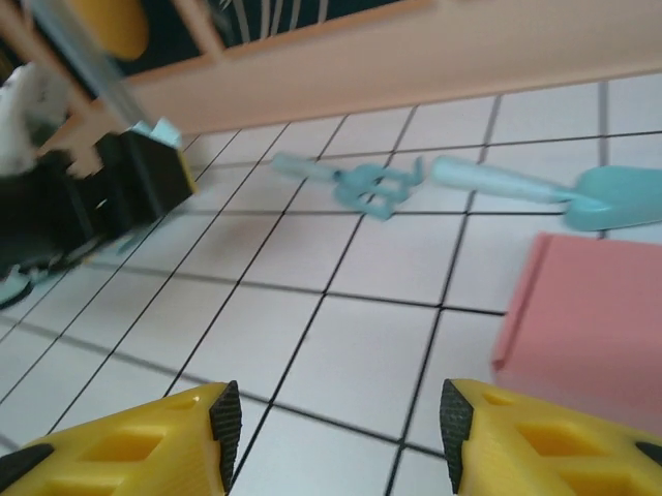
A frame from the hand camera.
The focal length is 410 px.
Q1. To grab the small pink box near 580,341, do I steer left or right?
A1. The answer is right.

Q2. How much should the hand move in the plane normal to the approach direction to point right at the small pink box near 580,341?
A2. Move 0.122 m right and 0.057 m down.

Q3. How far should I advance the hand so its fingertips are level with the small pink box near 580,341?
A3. Around 0.093 m forward.

